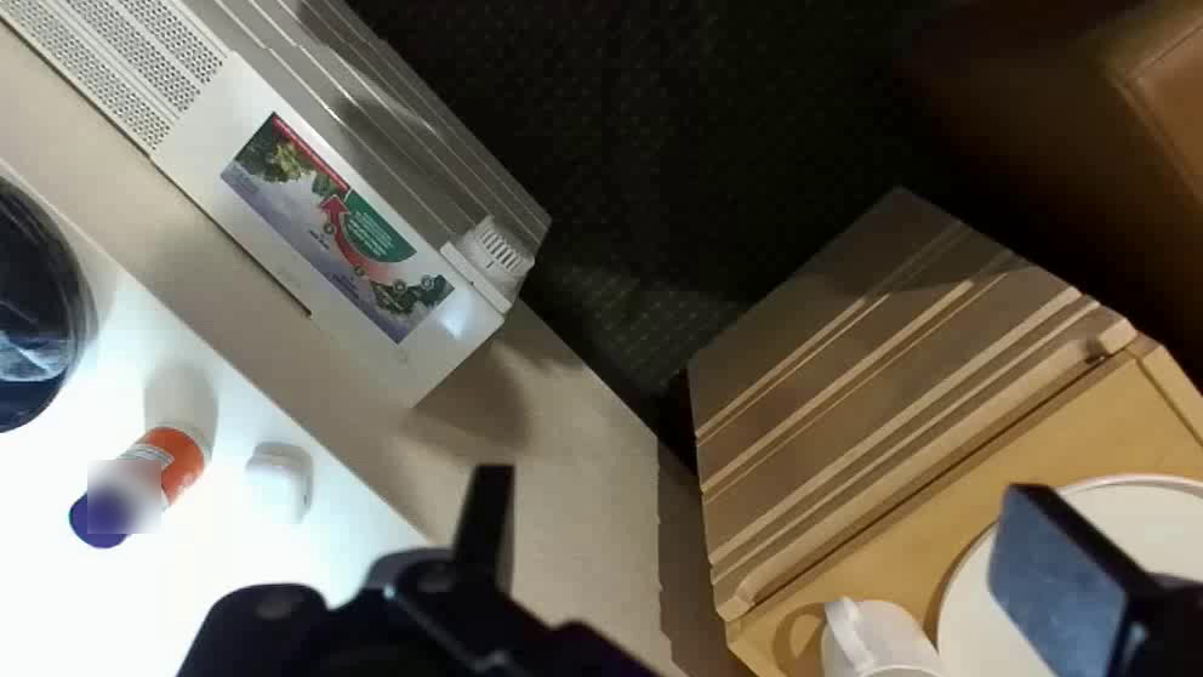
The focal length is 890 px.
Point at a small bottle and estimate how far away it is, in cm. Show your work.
Location: (141, 484)
Edge pixels: (117, 459), (162, 510)
Size in the image = √((162 − 117)² + (510 − 459)²) = 68 px
Physical size ≈ 4.3 cm
Distance = focal length × physical size / size in the image = 890 × 4.3 / 68 = 56.3 cm
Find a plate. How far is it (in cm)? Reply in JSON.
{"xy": [1197, 535], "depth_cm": 65.6}
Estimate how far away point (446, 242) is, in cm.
75.4
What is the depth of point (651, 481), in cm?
117.6
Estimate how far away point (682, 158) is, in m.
1.32
